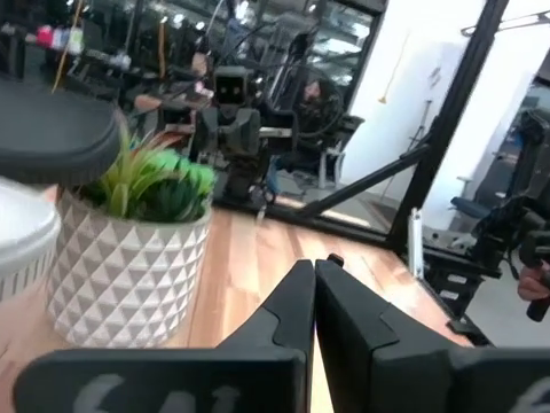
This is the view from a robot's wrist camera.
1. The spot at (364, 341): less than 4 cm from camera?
No
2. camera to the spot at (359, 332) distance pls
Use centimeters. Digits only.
6.4
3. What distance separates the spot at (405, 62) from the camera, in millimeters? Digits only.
4397
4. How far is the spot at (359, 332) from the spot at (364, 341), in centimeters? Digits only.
0.3
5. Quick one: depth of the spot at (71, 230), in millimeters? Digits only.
289
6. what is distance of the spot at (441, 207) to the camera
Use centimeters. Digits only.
449.0
